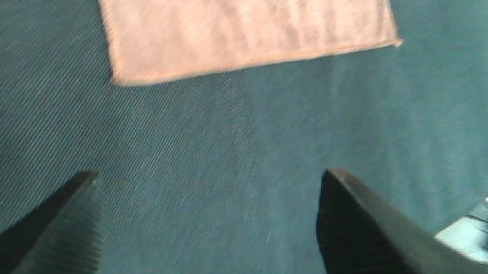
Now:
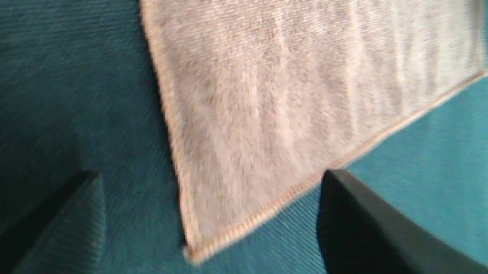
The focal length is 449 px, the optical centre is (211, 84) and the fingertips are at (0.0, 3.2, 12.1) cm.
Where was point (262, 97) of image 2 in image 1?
[170, 4]
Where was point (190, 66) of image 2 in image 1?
out of view
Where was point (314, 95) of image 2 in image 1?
[213, 14]
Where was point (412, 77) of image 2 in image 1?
[310, 27]
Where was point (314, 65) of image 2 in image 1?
out of view
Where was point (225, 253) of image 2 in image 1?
[142, 88]
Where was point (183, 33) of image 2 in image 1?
out of view
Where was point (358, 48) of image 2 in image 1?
out of view
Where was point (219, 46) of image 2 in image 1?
out of view
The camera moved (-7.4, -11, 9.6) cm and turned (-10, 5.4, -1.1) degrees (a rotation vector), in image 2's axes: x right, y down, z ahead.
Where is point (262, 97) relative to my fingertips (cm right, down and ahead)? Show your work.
Same point in image 1: (170, 4)
Lens distortion: small
Without the rotation = (170, 4) rotated by (10, -5.4, 1.1) degrees = (126, -83)
Disparity in y = -83 - 97 = -180 px
Pixels from centre = -83 - 84 = -167 px
Depth = (focal length · move down - pixels from centre · move ahead) / disparity = (449 · (-11) - (-167) · 9.6) / (-180) = (-4939 - (-1603.2)) / (-180) = -3335.8 / (-180) = 18.5 cm
Right of the camera = (x - centre x) · depth / focal length = (262 - 211) · 18.5 / 449 = 2.1 cm
Down from the camera = (y - centre y) · depth / focal length = (97 - 84) · 18.5 / 449 = 0.5 cm
From the fingertips = (right, down, depth) - fingertips = (2.1, 0.5, 18.5) - (0.0, 3.2, 12.1) = (2.1, -2.7, 6.4) cm
Would the fingertips close on that exact spot? no
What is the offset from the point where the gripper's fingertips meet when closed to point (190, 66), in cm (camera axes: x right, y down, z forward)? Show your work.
Same point in image 1: out of view, so can't triangulate
Depth ≈ 15.7 cm
Right of the camera = (x - centre x) · depth / focal length = (190 - 211) · 15.7 / 449 = -0.7 cm
Down from the camera = (y - centre y) · depth / focal length = (66 - 84) · 15.7 / 449 = -0.6 cm
From the fingertips = (right, down, depth) - fingertips = (-0.7, -0.6, 15.7) - (0.0, 3.2, 12.1) = (-0.7, -3.8, 3.6) cm
Would the fingertips close on that exact spot? no
